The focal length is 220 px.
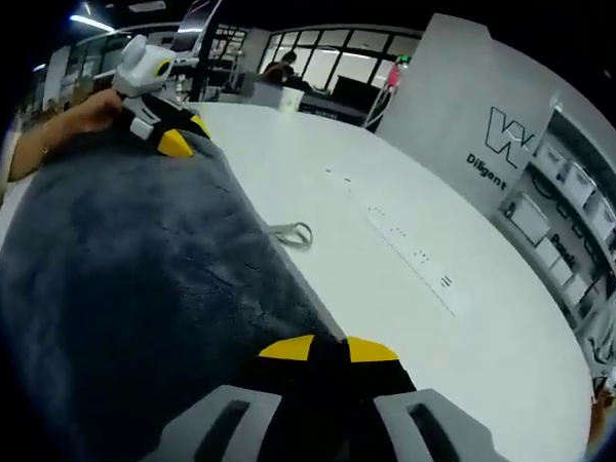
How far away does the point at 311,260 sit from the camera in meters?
0.173

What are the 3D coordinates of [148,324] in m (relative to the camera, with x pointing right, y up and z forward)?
(-0.086, -0.048, 0.085)

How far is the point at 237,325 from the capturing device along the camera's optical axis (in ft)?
0.350

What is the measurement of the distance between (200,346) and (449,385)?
0.571 feet

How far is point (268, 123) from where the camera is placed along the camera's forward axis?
46.3 centimetres

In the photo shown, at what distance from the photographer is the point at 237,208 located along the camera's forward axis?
181 millimetres

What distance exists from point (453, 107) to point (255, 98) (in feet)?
7.706

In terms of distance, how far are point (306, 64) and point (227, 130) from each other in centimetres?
510.9

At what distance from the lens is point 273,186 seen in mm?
244

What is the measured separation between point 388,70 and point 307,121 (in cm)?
333.6

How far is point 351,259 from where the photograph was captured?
189 millimetres

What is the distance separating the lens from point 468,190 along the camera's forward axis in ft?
6.060

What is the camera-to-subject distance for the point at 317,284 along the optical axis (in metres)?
0.156

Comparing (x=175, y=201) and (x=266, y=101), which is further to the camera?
(x=266, y=101)

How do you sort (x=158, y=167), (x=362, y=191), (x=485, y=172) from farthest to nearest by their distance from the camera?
(x=485, y=172) → (x=362, y=191) → (x=158, y=167)

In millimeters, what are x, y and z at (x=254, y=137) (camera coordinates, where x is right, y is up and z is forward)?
(-98, 169, 359)

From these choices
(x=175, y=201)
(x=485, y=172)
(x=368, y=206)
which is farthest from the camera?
(x=485, y=172)

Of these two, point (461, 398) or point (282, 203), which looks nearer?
point (461, 398)

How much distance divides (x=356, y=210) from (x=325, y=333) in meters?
0.175

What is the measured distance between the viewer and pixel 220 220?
165 millimetres

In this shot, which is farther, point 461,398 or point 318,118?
point 318,118

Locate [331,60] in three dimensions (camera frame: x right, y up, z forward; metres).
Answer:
(0.402, 3.509, 3.434)

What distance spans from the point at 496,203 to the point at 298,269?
2.434m
